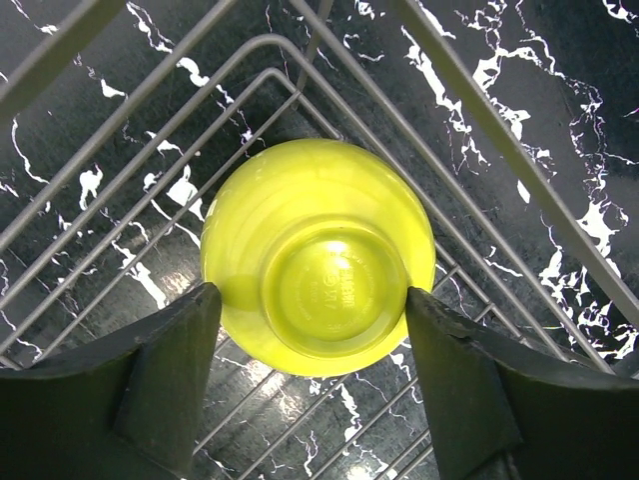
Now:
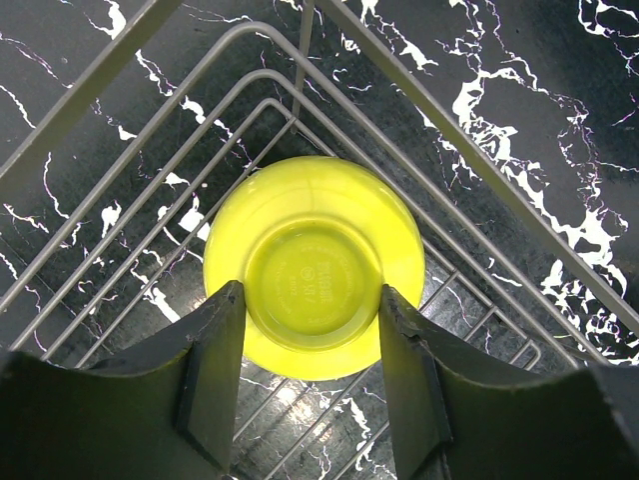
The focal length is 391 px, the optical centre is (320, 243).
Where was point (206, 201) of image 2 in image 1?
[198, 170]
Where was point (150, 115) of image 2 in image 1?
[139, 72]
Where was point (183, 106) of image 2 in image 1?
[177, 64]
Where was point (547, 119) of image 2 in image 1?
[561, 105]
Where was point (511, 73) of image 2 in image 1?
[529, 53]
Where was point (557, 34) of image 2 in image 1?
[580, 14]
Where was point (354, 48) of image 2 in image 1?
[369, 12]
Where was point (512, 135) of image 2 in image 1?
[525, 120]
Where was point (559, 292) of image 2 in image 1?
[556, 284]
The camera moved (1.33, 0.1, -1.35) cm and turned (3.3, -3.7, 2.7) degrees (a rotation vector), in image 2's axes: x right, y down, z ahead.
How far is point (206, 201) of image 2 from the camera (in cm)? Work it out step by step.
Match in image 1: (198, 170)
Lens distortion: small
Corrected for the turn = (198, 170) rotated by (-3.3, 3.7, -2.7) degrees = (223, 199)
Disparity in x = 223 − 206 = 17 px
Pixels from centre = 223 − 320 = -97 px
Depth = (focal length × move right − pixels from centre × move ahead) ÷ disparity = (391 × 1.33 − (-97) × (-1.35)) ÷ 17 = (520.03 − 130.95) ÷ 17 = 389.08 ÷ 17 = 22.9 cm
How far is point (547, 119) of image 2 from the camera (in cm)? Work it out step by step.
Match in image 1: (561, 105)
Lens distortion: small
Corrected for the turn = (561, 105) rotated by (-3.3, 3.7, -2.7) degrees = (586, 113)
Disparity in x = 586 − 547 = 39 px
Pixels from centre = 586 − 320 = 266 px
Depth = (focal length × move right − pixels from centre × move ahead) ÷ disparity = (391 × 1.33 − 266 × (-1.35)) ÷ 39 = (520.03 − (-359.1)) ÷ 39 = 879.13 ÷ 39 = 22.5 cm
